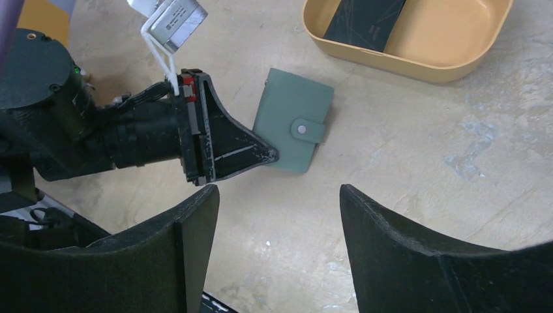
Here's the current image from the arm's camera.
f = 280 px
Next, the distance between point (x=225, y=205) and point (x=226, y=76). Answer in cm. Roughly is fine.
About 18 centimetres
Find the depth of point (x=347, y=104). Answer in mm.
About 327 millimetres
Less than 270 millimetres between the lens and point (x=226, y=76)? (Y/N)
N
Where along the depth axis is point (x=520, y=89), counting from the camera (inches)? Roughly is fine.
About 10 inches
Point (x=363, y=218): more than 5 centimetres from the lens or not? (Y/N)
Y
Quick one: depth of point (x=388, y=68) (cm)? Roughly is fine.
About 30 centimetres
